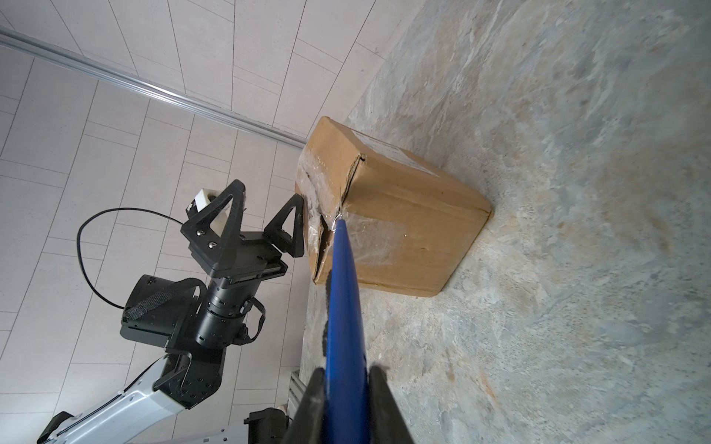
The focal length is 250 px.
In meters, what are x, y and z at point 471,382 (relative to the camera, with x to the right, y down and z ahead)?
(0.127, 0.131, 0.245)

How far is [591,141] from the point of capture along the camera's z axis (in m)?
0.191

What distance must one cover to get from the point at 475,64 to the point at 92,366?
983mm

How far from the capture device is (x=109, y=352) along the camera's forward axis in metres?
0.636

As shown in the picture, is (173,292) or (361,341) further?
(173,292)

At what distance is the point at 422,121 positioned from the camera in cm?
39.4

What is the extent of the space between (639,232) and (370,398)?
0.209 meters

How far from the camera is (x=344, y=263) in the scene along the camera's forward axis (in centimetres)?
12.0

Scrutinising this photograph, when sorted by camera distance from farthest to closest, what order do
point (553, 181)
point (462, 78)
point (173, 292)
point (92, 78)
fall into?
point (92, 78), point (462, 78), point (173, 292), point (553, 181)

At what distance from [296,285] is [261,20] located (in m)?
0.661

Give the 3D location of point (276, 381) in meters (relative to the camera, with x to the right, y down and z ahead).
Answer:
(-0.202, 0.407, 0.769)

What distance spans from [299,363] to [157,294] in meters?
0.605

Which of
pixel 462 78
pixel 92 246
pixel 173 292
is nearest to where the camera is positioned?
pixel 173 292

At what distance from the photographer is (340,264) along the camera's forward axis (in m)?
0.120

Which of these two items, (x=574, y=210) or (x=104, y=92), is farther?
(x=104, y=92)

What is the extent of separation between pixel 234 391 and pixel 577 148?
34.07 inches

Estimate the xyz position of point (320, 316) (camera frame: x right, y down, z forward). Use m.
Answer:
(-0.056, 0.185, 0.647)

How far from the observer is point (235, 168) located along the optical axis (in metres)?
0.831

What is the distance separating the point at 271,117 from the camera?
831mm

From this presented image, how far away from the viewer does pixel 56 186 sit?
653 mm

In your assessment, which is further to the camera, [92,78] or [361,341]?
[92,78]

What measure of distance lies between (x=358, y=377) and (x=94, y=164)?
95.0cm

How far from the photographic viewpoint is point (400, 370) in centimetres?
34.0
